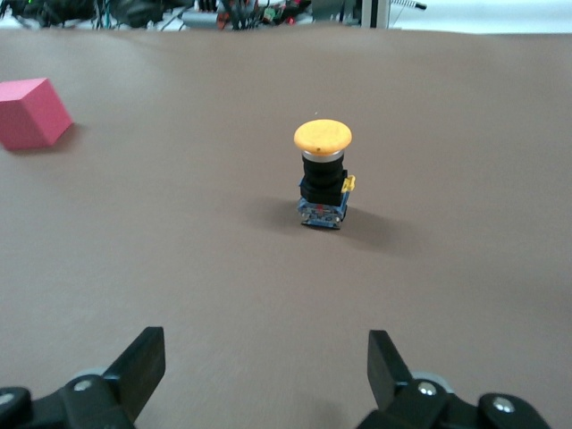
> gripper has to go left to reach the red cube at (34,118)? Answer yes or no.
yes
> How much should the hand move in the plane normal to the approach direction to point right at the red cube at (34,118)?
left by 27 cm, then up by 15 cm
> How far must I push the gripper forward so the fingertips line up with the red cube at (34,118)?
approximately 23 cm
